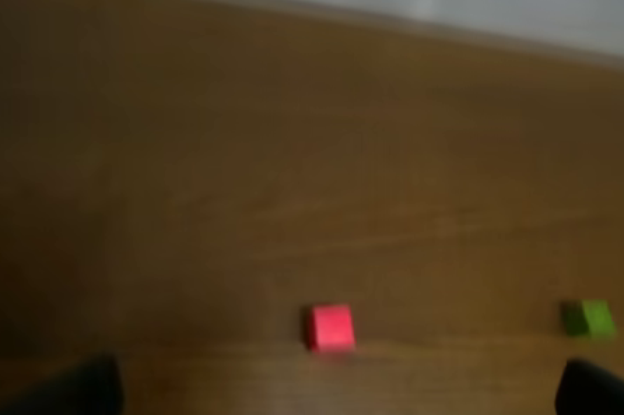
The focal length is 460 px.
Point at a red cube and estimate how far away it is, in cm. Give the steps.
Location: (332, 334)
Edges: (331, 305), (331, 351)
Size in the image = 351 - 305 = 46 px
Real size ≈ 3.3 cm
Depth = focal length * real size / size in the image = 460 * 3.3 / 46 = 33.0 cm
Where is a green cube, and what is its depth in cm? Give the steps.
Location: (586, 317)
Edges: (589, 301), (589, 336)
Size in the image = 336 - 301 = 35 px
Real size ≈ 2.9 cm
Depth = focal length * real size / size in the image = 460 * 2.9 / 35 = 38.1 cm
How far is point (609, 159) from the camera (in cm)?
52.6
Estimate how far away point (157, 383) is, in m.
0.29
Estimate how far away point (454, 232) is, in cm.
41.8
